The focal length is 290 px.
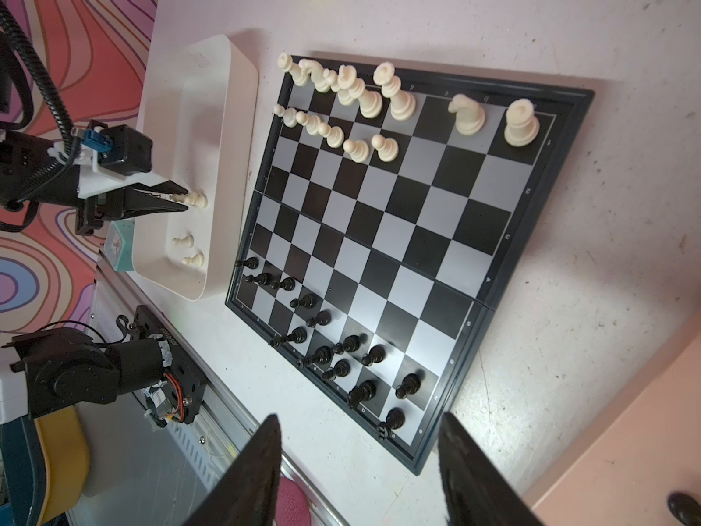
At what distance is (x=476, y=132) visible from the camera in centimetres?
18.8

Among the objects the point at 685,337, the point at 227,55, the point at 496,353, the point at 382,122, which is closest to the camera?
the point at 685,337

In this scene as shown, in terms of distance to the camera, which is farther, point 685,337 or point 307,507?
point 307,507

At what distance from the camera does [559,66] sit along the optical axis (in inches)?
7.11

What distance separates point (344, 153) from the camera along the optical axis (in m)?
0.246

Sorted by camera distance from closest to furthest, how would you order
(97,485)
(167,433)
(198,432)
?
(198,432) → (167,433) → (97,485)

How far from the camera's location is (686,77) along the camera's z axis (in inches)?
5.90

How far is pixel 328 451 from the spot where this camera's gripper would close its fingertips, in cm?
22.0

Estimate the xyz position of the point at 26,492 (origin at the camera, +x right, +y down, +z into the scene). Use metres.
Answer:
(-0.637, 0.423, 0.596)

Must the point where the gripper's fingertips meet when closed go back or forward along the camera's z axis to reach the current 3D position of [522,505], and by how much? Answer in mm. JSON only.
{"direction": "back", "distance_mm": 35}

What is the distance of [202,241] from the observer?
1.294ft

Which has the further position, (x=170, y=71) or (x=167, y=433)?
(x=167, y=433)

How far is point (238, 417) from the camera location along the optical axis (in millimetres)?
355

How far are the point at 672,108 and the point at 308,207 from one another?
9.52 inches

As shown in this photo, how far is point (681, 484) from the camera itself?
0.482 feet

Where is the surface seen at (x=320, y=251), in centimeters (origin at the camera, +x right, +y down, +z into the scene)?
(-2.6, -0.9, 25.9)

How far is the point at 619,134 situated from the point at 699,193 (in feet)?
0.154

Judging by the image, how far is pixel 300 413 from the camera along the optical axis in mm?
299

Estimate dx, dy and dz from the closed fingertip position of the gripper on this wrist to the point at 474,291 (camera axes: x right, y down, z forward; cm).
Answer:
(7.9, -3.3, 9.4)

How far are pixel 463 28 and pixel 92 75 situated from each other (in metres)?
0.605

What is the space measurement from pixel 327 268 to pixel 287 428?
17.3 centimetres

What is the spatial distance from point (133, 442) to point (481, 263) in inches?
24.16

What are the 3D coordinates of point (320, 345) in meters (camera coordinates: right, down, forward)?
(-0.026, 0.067, 0.259)

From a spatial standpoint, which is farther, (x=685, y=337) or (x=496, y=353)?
(x=496, y=353)

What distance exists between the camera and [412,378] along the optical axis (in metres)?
0.208

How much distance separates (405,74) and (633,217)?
16.8 cm

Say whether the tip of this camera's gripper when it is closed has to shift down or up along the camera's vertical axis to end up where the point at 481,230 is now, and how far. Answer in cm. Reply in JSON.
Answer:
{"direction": "up", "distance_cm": 6.9}
